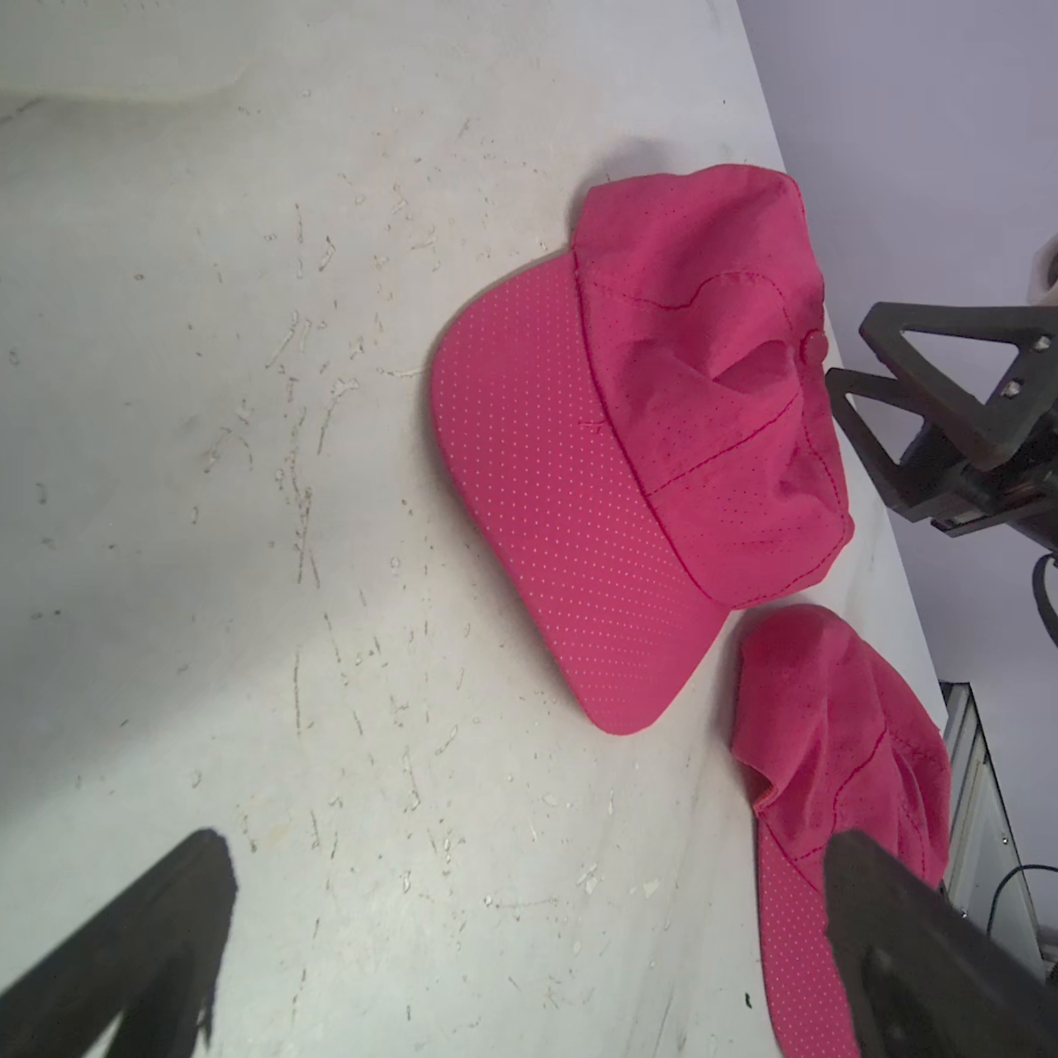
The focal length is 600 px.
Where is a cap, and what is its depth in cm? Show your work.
Position in the image: (628, 394)
Endpoints: (572, 242), (775, 597)
Size in pixels = √((775 - 572)² + (597 - 242)²) = 409 px
Real size ≈ 17.4 cm
Depth = focal length × real size / size in pixels = 600 × 17.4 / 409 = 25.5 cm
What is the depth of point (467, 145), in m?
0.24
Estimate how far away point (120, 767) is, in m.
0.13
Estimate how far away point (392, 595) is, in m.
0.18
